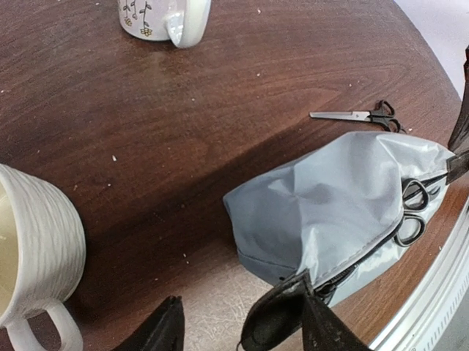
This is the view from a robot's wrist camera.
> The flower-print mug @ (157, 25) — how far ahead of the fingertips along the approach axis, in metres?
0.162 m
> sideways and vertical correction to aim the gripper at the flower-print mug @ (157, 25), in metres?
0.079 m to the left, 0.140 m up
